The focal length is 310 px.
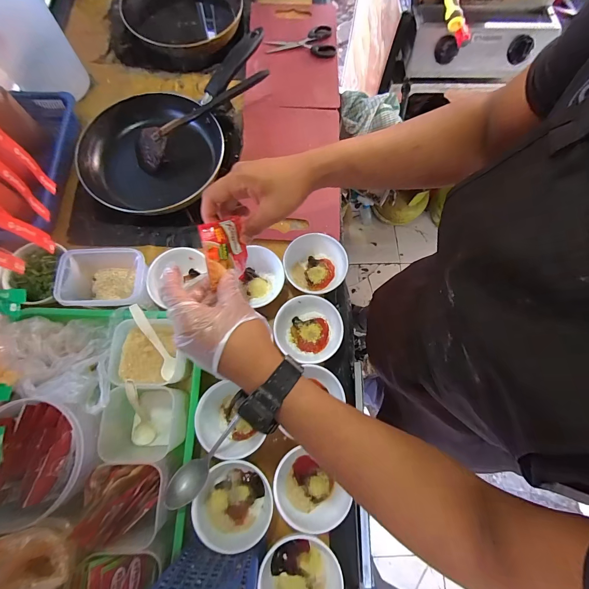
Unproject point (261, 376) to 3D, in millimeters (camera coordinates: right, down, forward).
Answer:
(-32, 78, 294)

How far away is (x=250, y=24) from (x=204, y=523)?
875 mm

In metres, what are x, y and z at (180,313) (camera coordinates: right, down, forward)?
(-0.112, 0.019, 0.301)

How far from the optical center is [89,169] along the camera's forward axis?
50.8 cm

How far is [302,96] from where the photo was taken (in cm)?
59.2

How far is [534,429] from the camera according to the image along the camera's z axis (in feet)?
0.647

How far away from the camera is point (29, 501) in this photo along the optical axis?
12.37 inches

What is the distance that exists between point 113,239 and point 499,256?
0.531 metres

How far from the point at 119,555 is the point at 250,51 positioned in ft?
2.381

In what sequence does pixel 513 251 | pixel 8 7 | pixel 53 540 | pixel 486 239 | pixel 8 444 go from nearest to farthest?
pixel 513 251
pixel 486 239
pixel 53 540
pixel 8 444
pixel 8 7

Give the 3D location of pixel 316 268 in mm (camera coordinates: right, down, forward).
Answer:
(34, -40, 478)

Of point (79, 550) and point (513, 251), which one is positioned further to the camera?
point (79, 550)

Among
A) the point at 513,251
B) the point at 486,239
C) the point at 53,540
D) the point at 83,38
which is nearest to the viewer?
the point at 513,251

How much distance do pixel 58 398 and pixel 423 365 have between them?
438 mm

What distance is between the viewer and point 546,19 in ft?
2.481

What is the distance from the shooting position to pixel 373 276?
1.455 meters

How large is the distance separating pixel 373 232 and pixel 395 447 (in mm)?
1340

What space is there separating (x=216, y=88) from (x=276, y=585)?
0.719 meters

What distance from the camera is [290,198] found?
1.174 ft

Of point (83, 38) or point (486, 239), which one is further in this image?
point (83, 38)

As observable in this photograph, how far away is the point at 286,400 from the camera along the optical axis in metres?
0.285

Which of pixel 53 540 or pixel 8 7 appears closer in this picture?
pixel 53 540

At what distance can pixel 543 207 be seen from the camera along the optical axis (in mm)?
213
